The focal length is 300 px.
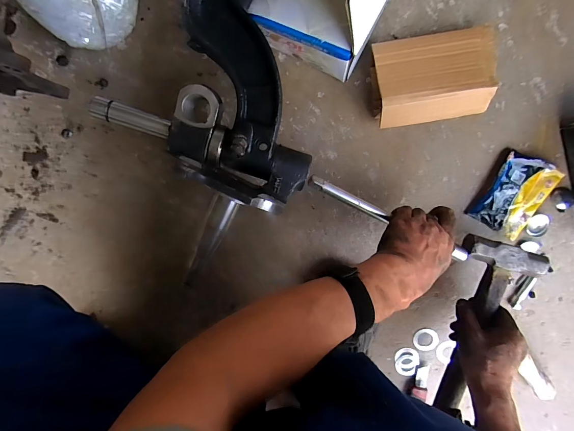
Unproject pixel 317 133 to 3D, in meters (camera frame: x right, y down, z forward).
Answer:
(0.046, -0.126, 0.455)

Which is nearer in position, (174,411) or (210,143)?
(174,411)

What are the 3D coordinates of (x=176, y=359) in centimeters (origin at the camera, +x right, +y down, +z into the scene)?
(-8.4, 10.9, 22.5)

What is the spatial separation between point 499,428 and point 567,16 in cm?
54.3

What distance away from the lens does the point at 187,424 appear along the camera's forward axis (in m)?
0.17

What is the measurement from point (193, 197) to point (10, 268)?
1.124 ft

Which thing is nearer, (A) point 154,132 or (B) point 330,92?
(A) point 154,132

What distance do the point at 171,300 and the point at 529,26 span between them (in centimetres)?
67.5

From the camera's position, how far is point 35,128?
1.542 ft

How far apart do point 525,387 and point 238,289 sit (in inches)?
20.85

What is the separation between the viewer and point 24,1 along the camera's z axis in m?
0.37

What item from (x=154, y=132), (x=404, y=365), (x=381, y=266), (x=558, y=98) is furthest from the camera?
(x=404, y=365)

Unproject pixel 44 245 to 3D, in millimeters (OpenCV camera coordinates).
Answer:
(-409, 51, 501)

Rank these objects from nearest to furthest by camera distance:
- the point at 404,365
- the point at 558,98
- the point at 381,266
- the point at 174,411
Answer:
the point at 174,411
the point at 381,266
the point at 558,98
the point at 404,365

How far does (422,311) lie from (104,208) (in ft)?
1.81

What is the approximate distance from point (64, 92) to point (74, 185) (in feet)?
0.48

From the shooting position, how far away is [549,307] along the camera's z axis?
48.8cm

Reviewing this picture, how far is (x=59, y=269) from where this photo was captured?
502 mm

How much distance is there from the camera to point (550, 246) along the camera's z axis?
46.8 cm

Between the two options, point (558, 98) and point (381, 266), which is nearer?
point (381, 266)

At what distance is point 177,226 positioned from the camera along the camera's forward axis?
496mm

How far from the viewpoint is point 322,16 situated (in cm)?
33.5

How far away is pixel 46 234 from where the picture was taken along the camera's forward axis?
1.638 feet
